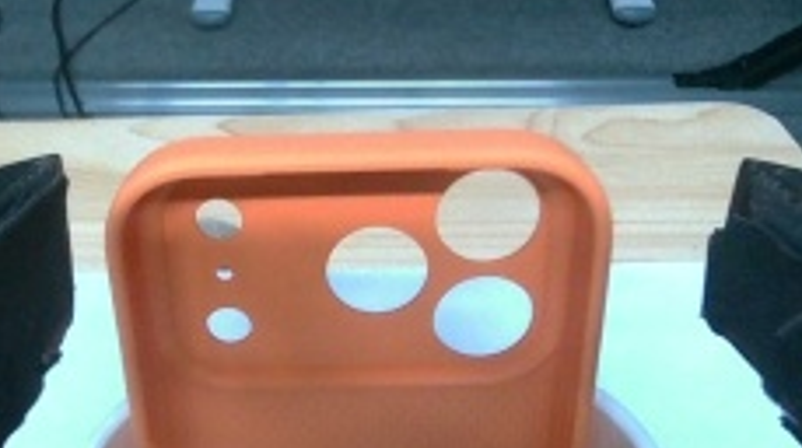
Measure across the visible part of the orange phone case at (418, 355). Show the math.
Actual span ≈ 7.6 cm
Edges: (127, 355), (597, 355)
Span in the image = 597 - 127 = 470 px
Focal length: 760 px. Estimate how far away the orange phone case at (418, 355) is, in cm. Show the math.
Distance = focal length × actual span / span in the image = 760 × 7.6 / 470 = 12.3 cm
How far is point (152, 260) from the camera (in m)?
0.122
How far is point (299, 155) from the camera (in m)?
0.114
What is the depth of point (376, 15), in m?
1.389
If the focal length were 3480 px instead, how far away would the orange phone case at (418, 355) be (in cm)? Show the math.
Distance = focal length × actual span / span in the image = 3480 × 7.6 / 470 = 56.3 cm
